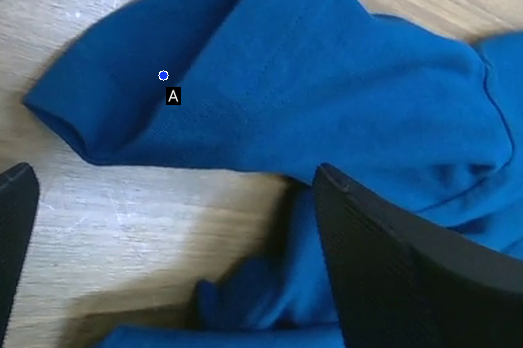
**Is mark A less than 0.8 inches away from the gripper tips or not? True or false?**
false

